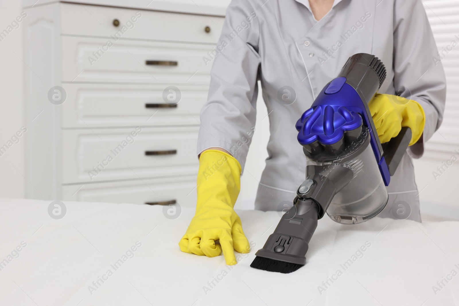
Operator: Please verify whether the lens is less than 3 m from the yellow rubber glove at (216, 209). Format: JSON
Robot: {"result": true}
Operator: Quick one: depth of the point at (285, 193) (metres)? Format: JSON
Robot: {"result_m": 1.335}
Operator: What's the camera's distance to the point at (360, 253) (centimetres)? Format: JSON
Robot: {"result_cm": 93.1}
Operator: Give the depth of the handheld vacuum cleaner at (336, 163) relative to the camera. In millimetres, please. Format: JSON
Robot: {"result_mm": 940}
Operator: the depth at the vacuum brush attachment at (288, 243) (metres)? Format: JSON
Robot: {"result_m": 0.895}
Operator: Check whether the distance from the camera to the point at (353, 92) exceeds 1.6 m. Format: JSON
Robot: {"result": false}
